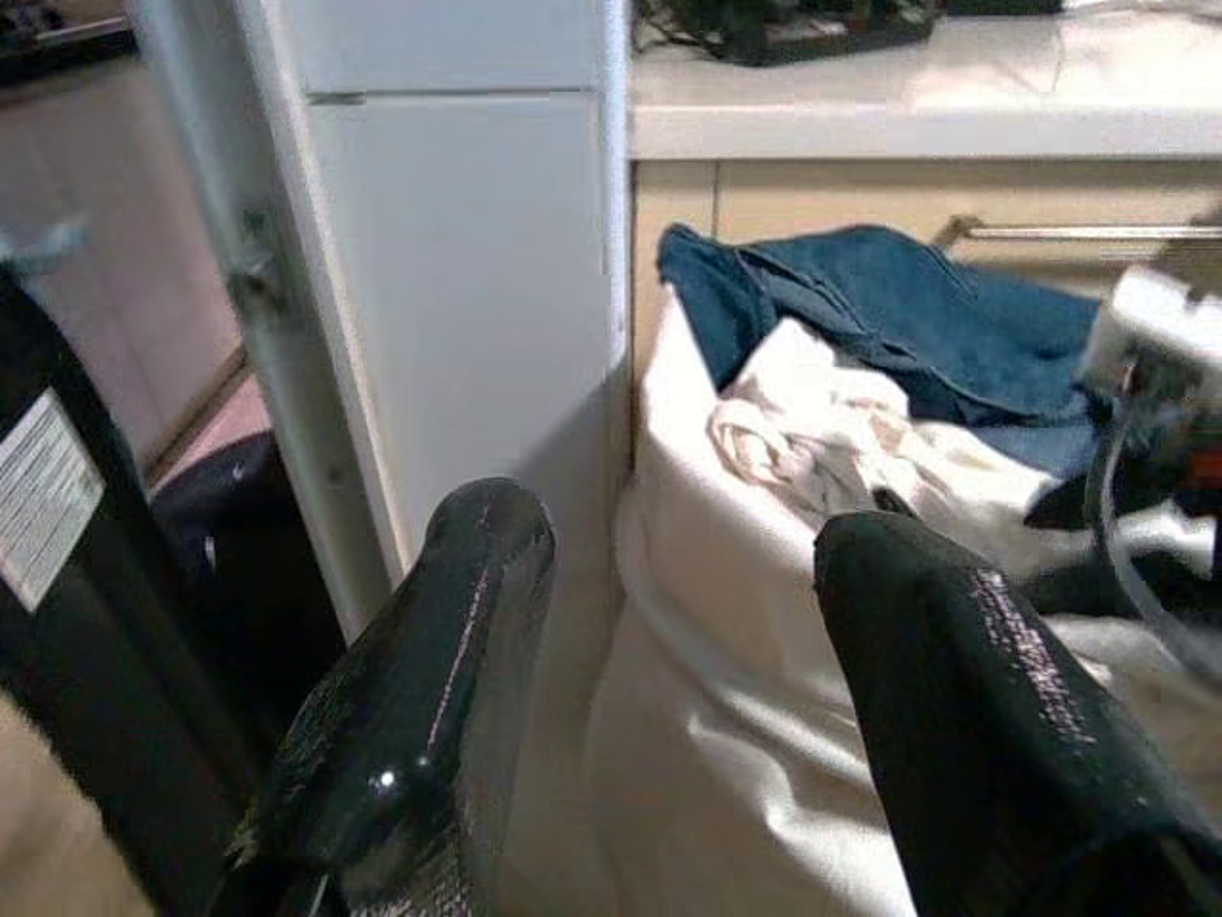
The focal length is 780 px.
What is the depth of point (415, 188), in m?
0.331
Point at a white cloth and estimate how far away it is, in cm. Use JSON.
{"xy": [821, 432], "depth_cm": 36.0}
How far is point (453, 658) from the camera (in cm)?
6.5
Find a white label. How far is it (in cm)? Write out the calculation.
Location: (42, 497)
Opposite edges: (52, 388), (52, 583)
Span in pixels = 583 - 388 = 195 px
Actual span ≈ 6.7 cm
Depth = focal length · actual span / span in pixels = 780 · 6.7 / 195 = 26.8 cm
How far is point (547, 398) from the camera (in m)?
0.398
